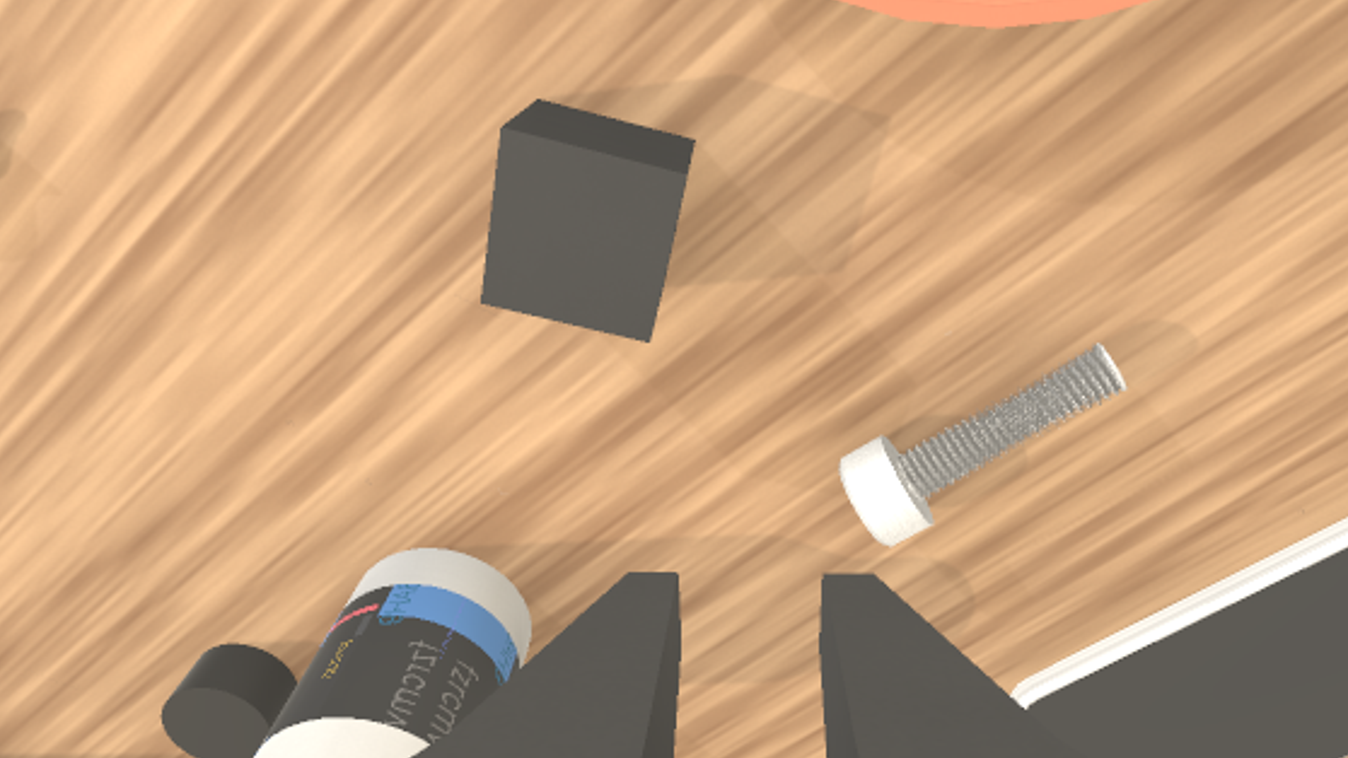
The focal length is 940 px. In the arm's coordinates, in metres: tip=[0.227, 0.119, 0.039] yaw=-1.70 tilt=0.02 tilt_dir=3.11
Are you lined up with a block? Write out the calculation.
Block: at (583, 218)
Going straight down, the gripper lands at: (749, 287)
Offset right in the picture: about -0.028 m
Offset up in the picture: about 0.023 m
Picture right, in the arm's axes = (cos(yaw), sin(yaw)) = (cos(-1.70), sin(-1.70)) = (-0.129, -0.992)
Picture up, in the arm's axes = (-sin(yaw), cos(yaw)) = (0.992, -0.129)
Move = offset right * picture right + offset up * picture up = -0.028 * (-0.129, -0.992) + 0.023 * (0.992, -0.129) = (0.026, 0.025) m
Target = tip + move = (0.227, 0.119) + (0.026, 0.025) = (0.253, 0.144) m
Length of the move = sqrt(0.026^2 + 0.025^2) = 0.036 m
Lined up (within 0.02 m)? 0.036 >= 0.02, so no
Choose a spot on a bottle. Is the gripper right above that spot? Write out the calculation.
Bottle: at (380, 689)
Going straight down, the gripper lands at: (749, 287)
Offset right in the picture: about -0.074 m
Offset up in the picture: about -0.067 m
Picture right, in the arm's axes = (cos(yaw), sin(yaw)) = (cos(-1.70), sin(-1.70)) = (-0.129, -0.992)
Picture up, in the arm's axes = (-sin(yaw), cos(yaw)) = (0.992, -0.129)
Move = offset right * picture right + offset up * picture up = -0.074 * (-0.129, -0.992) + (-0.067) * (0.992, -0.129) = (-0.057, 0.082) m
Target = tip + move = (0.227, 0.119) + (-0.057, 0.082) = (0.170, 0.201) m
Length of the move = sqrt((-0.057)^2 + 0.082^2) = 0.100 m
Lined up (within 0.02 m)? 0.100 >= 0.02, so no
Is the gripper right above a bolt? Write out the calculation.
Bolt: at (926, 469)
Going straight down, the gripper lands at: (749, 287)
Offset right in the picture: about 0.039 m
Offset up in the picture: about -0.035 m
Picture right, in the arm's axes = (cos(yaw), sin(yaw)) = (cos(-1.70), sin(-1.70)) = (-0.129, -0.992)
Picture up, in the arm's axes = (-sin(yaw), cos(yaw)) = (0.992, -0.129)
Move = offset right * picture right + offset up * picture up = 0.039 * (-0.129, -0.992) + (-0.035) * (0.992, -0.129) = (-0.040, -0.034) m
Target = tip + move = (0.227, 0.119) + (-0.040, -0.034) = (0.187, 0.085) m
Length of the move = sqrt((-0.040)^2 + (-0.034)^2) = 0.052 m
Lined up (within 0.02 m)? 0.052 >= 0.02, so no
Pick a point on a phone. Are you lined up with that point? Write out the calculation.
Phone: at (1303, 650)
Going straight down, the gripper lands at: (749, 287)
Offset right in the picture: about 0.140 m
Offset up in the picture: about -0.092 m
Picture right, in the arm's axes = (cos(yaw), sin(yaw)) = (cos(-1.70), sin(-1.70)) = (-0.129, -0.992)
Picture up, in the arm's axes = (-sin(yaw), cos(yaw)) = (0.992, -0.129)
Move = offset right * picture right + offset up * picture up = 0.140 * (-0.129, -0.992) + (-0.092) * (0.992, -0.129) = (-0.109, -0.127) m
Target = tip + move = (0.227, 0.119) + (-0.109, -0.127) = (0.118, -0.008) m
Length of the move = sqrt((-0.109)^2 + (-0.127)^2) = 0.167 m
Lined up (within 0.02 m)? 0.167 >= 0.02, so no
